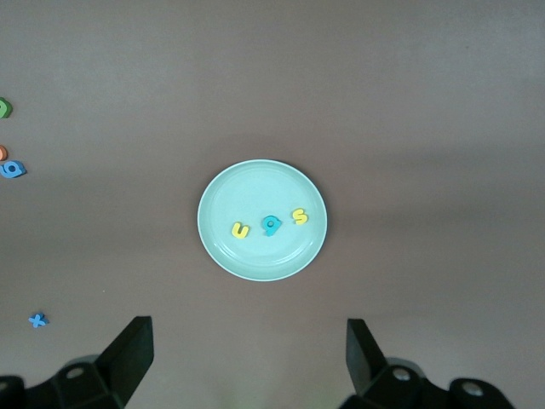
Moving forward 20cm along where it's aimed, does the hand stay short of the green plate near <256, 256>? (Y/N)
Y
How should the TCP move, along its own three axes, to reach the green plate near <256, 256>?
left 1.5cm, then down 6.9cm, then forward 37.8cm
